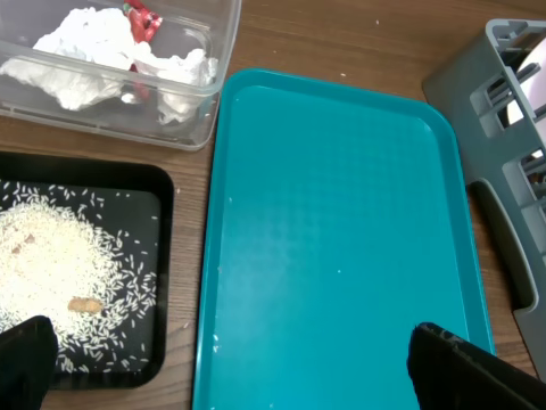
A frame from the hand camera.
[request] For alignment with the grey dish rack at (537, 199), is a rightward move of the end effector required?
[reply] Yes.
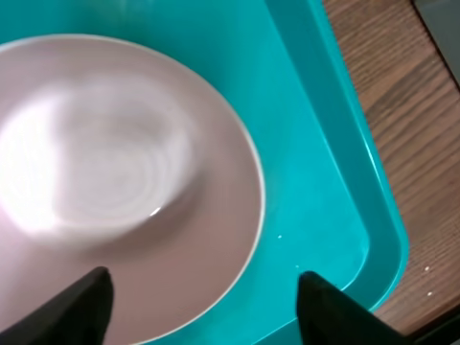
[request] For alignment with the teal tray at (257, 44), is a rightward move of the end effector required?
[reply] Yes.
